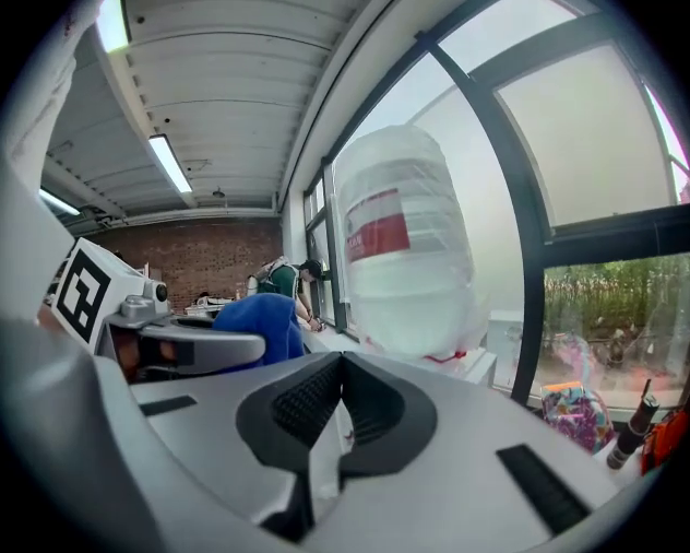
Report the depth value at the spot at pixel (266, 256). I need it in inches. It's 129.8 in away.
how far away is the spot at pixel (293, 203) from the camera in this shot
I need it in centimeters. It's 255.3 cm away.
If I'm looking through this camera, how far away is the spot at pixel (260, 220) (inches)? Its depth is about 128.3 in.
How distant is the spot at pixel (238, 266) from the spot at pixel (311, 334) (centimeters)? Close to 235.9 cm.
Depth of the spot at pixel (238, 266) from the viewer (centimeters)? About 305.9 cm.
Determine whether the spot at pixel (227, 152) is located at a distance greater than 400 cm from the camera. no
